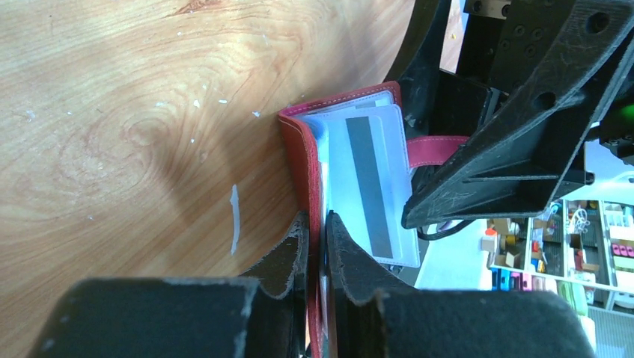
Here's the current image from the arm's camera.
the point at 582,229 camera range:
399.5 centimeters.
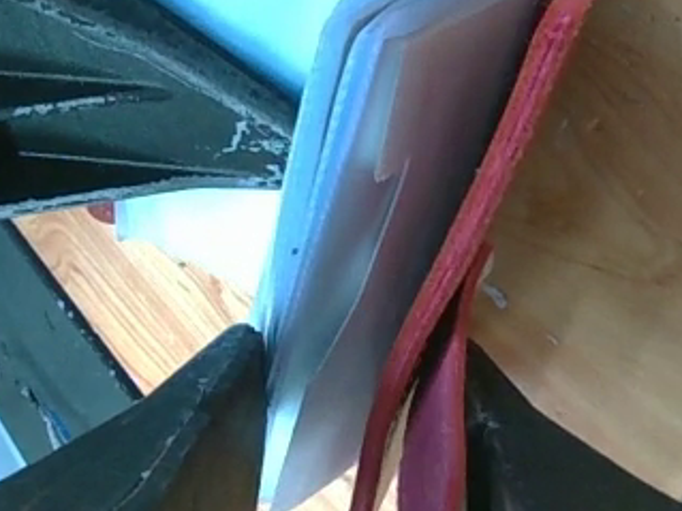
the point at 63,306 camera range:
38.2 centimeters.
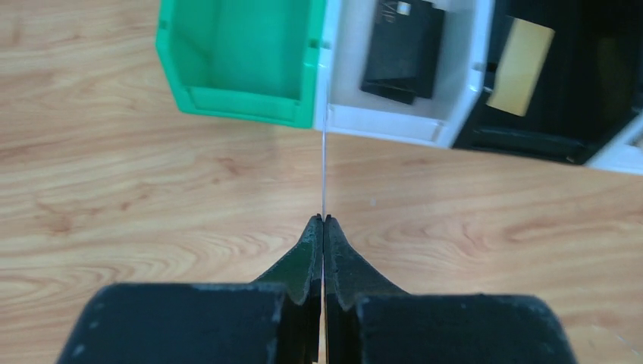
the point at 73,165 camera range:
32.4 centimeters.
